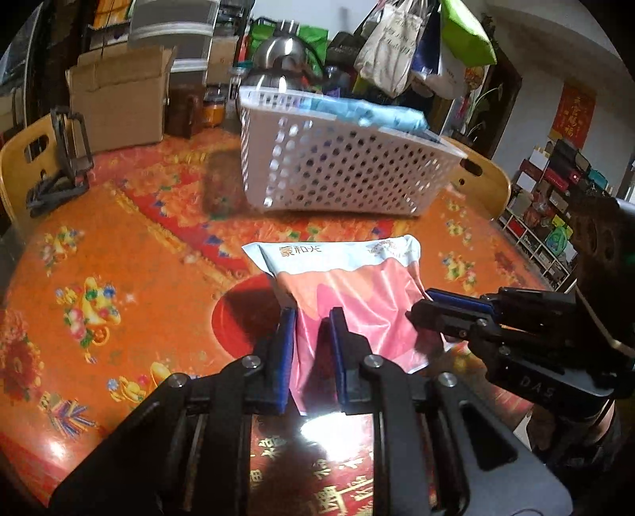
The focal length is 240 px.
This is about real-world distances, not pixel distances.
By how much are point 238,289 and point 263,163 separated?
0.12 meters

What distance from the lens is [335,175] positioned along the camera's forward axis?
0.25 metres

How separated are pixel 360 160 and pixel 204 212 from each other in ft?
0.60

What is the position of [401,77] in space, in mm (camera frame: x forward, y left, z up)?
(730, -353, 682)

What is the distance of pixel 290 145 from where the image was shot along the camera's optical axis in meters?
0.22

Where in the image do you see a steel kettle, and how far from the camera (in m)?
(285, 60), 0.386 m

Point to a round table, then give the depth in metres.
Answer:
[119, 246], 0.193 metres

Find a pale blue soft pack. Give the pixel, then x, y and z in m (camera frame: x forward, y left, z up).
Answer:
(364, 112), at (0.198, -0.050, 0.130)

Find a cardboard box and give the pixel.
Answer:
[119, 99]

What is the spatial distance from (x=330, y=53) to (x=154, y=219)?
1.31 m

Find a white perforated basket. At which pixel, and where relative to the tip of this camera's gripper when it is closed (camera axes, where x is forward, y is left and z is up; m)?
(349,174), offset (0.124, -0.042, 0.119)

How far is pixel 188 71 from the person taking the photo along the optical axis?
0.42 metres

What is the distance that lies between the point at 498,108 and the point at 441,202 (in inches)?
121.22

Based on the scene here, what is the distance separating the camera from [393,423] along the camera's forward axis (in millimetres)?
51

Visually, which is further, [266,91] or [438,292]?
[266,91]

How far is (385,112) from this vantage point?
0.687 feet

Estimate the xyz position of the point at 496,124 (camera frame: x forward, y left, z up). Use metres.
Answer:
(2.155, -2.409, 1.656)

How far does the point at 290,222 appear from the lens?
0.922 feet

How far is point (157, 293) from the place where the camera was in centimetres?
17.2

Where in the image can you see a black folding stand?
(68,158)

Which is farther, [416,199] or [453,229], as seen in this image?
[453,229]

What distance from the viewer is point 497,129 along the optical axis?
2.22 meters

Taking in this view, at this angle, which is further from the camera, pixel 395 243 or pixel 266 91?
pixel 266 91
